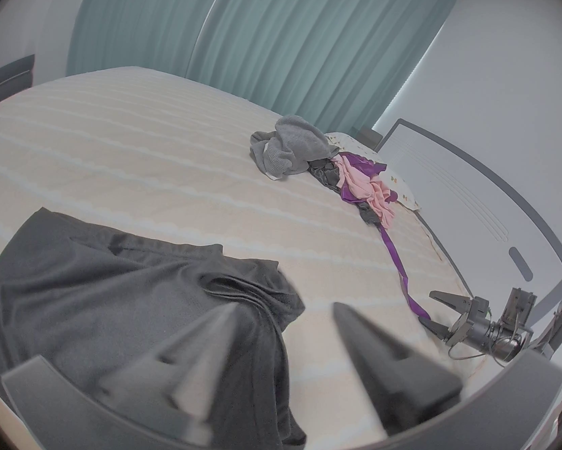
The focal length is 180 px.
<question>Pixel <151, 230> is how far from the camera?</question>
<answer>17.1 centimeters</answer>
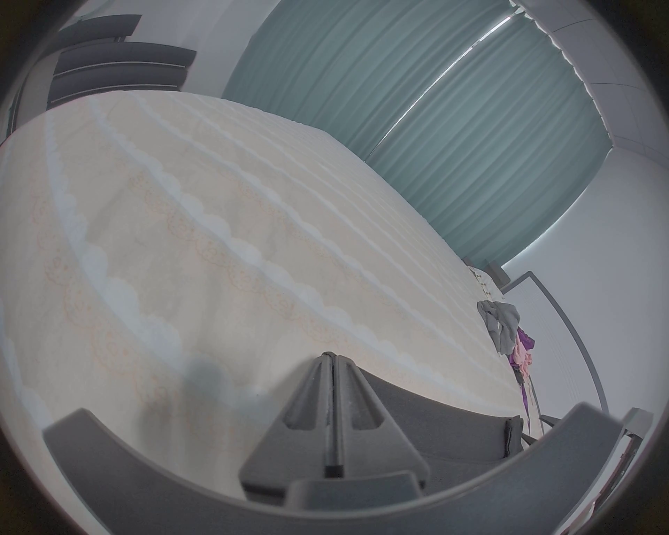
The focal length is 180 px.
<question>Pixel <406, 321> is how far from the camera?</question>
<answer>19.2 centimeters</answer>
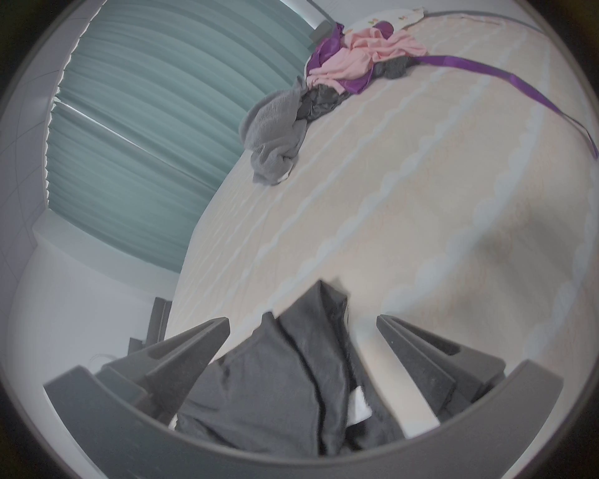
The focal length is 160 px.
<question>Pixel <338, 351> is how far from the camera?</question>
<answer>9.7 centimeters</answer>
